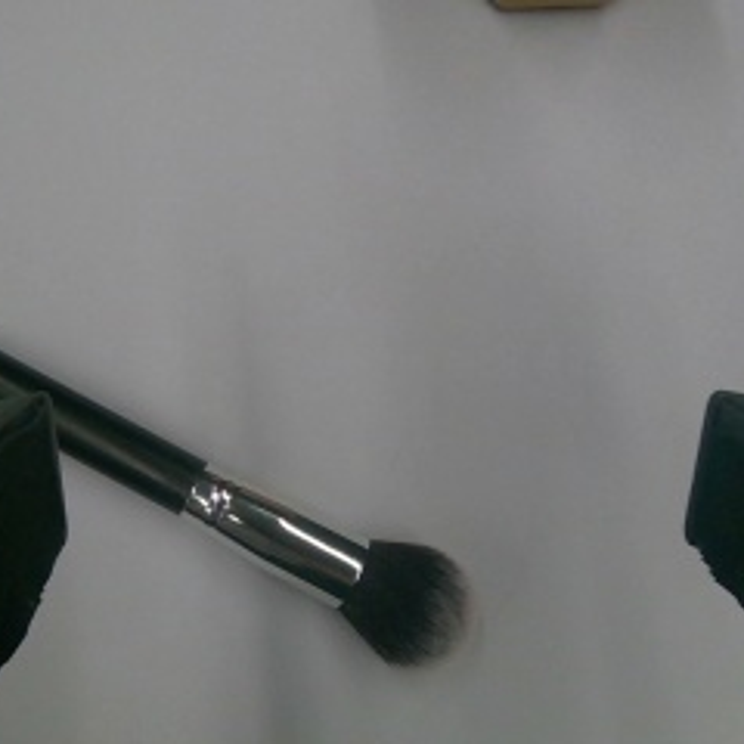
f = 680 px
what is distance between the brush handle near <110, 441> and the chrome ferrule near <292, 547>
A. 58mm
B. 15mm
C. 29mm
A.
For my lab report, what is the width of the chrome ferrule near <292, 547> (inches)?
0.6in
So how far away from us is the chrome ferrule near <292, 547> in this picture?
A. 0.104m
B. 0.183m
B.
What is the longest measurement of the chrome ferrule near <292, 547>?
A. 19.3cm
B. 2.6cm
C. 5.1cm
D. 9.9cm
C.
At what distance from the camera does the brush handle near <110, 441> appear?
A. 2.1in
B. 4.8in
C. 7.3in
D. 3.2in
C.
